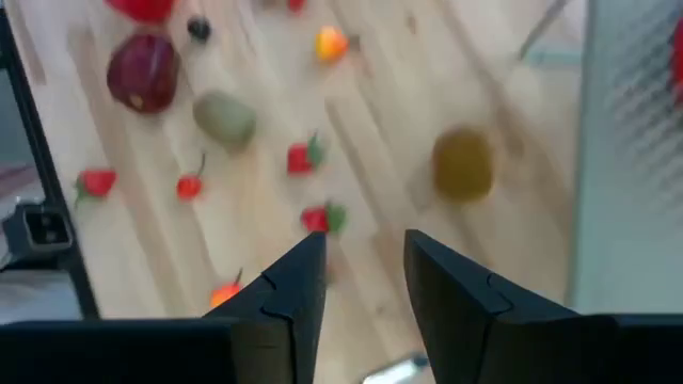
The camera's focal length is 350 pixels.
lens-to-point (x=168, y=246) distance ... 37.9 cm
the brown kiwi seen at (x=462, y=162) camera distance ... 31.7 cm
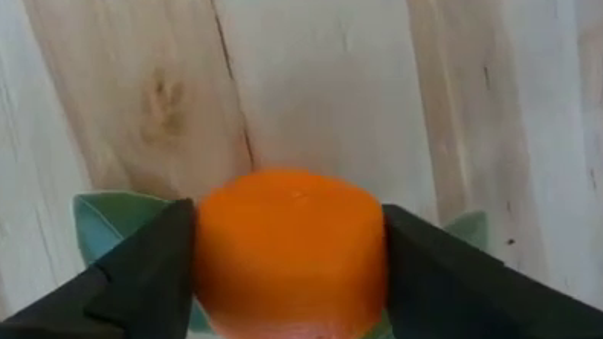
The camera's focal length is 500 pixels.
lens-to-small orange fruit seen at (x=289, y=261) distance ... 9.1 cm
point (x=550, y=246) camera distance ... 15.4 cm
